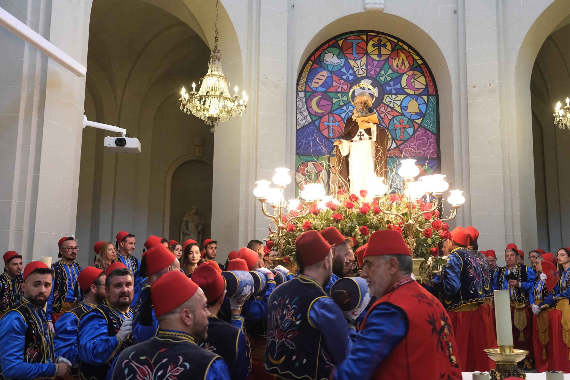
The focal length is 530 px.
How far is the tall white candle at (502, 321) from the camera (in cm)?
241.4
